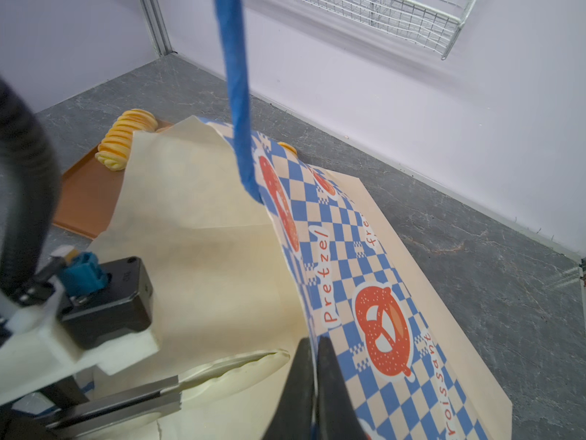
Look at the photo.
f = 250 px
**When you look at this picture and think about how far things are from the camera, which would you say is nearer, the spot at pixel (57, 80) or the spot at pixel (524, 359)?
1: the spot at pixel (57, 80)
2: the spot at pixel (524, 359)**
2

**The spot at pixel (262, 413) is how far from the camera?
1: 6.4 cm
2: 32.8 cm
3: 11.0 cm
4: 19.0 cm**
1

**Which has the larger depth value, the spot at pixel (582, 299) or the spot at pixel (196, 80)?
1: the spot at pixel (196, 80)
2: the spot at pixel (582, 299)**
1

